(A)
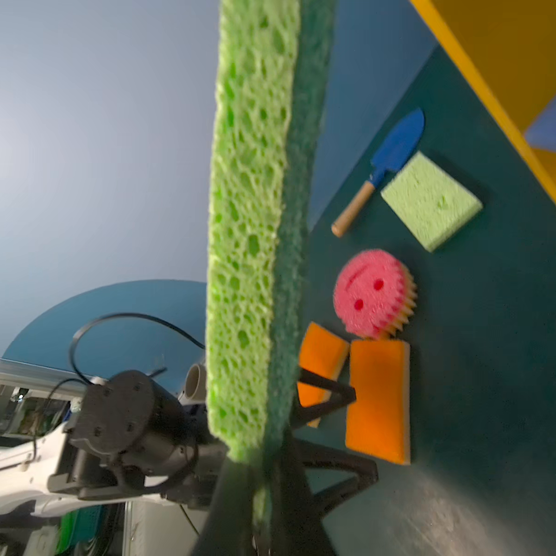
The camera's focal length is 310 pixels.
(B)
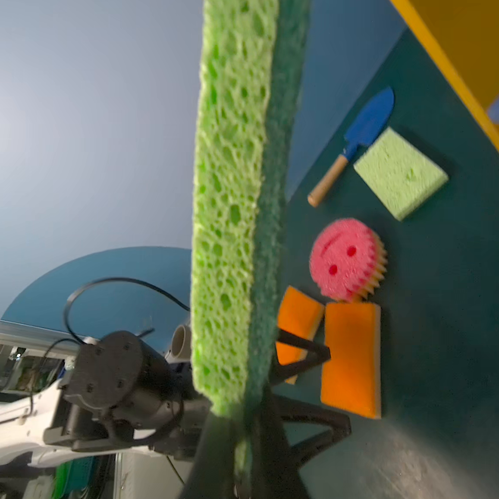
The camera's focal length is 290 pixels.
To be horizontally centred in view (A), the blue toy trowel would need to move left.
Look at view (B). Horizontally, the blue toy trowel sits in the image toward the right.
